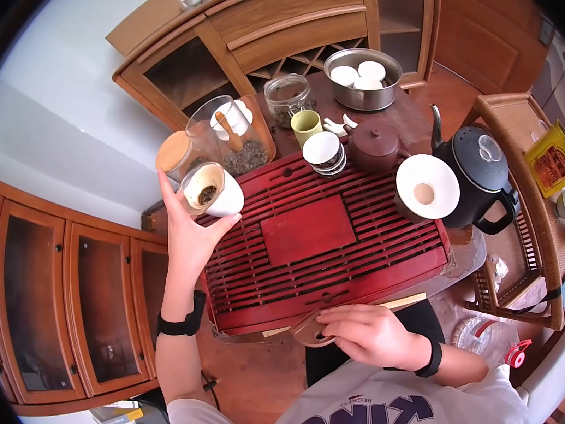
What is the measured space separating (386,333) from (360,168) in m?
0.25

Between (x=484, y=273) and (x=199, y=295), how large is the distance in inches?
37.19

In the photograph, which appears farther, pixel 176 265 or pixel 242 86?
pixel 242 86

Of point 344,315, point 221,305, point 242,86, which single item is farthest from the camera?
point 242,86

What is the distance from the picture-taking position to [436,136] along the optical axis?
0.27 meters

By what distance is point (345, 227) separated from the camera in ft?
1.06

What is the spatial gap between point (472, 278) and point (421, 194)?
2.605ft

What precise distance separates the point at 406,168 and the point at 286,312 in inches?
10.57

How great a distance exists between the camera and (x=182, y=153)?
1.271 feet

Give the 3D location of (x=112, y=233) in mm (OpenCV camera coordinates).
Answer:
(-795, 82, 782)

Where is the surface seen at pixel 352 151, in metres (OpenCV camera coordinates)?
(0.109, -0.097, 0.323)

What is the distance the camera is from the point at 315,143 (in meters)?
0.28

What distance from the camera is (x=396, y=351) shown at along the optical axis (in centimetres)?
19.2

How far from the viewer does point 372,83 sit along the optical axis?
374mm

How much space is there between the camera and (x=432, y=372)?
7.00 inches

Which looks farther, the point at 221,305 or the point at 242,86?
the point at 242,86

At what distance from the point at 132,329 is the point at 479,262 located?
119.9 centimetres

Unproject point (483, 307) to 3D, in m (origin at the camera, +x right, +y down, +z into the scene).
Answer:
(0.834, 0.374, 0.532)

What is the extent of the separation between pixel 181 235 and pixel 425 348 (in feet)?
1.19

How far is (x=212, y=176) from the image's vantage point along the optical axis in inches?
12.60

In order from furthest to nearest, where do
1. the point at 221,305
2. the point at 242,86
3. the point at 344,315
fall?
the point at 242,86
the point at 221,305
the point at 344,315

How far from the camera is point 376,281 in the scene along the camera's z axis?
0.926ft
